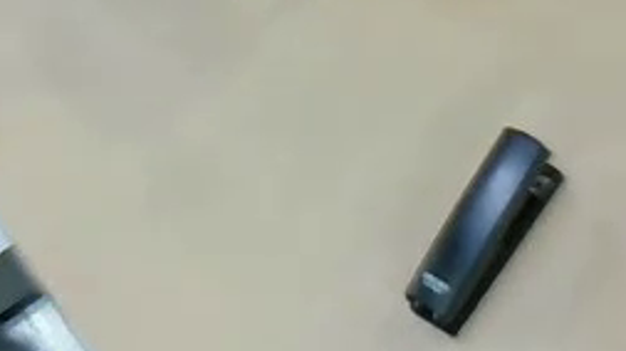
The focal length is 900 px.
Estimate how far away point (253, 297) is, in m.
0.553
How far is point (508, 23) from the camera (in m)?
0.605
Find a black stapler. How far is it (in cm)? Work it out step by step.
Position in the image: (518, 181)
Edge pixels: (425, 317), (540, 144)
Size in pixels = √((540 − 425)² + (317 − 144)²) = 208 px
True size ≈ 11.5 cm
Depth = focal length × true size ÷ size in pixels = 900 × 11.5 ÷ 208 = 49.8 cm
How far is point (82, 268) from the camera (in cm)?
60.1
